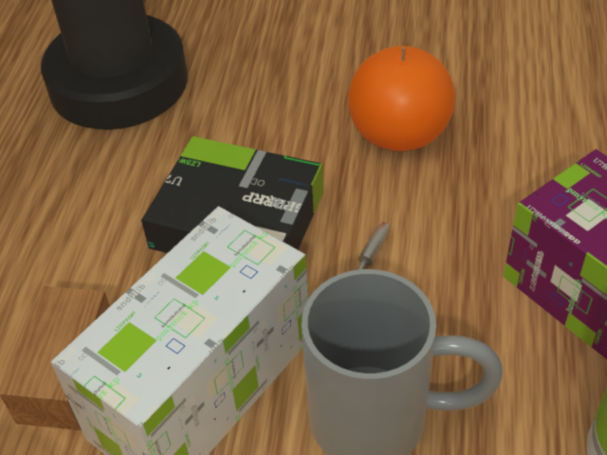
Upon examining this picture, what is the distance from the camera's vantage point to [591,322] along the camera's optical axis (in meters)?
0.53

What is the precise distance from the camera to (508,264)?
56.5 centimetres

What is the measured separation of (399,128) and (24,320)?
278 millimetres

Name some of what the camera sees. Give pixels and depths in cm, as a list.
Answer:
- mug (377, 341): 51.3 cm
- block (35, 353): 51.4 cm
- box (596, 248): 50.0 cm
- plug (374, 245): 58.7 cm

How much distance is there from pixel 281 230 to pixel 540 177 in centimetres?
19.4

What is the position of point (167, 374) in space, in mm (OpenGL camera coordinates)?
(-67, -73, -443)

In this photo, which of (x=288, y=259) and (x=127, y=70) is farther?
(x=127, y=70)

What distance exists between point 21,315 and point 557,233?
333mm

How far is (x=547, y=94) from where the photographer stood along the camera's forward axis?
692mm

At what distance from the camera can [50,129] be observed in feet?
2.27

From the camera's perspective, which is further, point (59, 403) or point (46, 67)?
point (46, 67)

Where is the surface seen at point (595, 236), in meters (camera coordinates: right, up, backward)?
(0.162, -0.005, -0.506)

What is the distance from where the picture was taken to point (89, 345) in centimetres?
45.7

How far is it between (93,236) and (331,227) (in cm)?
16.3

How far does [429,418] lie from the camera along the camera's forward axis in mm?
514

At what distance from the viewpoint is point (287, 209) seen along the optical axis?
22.98 inches

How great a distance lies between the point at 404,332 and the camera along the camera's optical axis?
492 millimetres
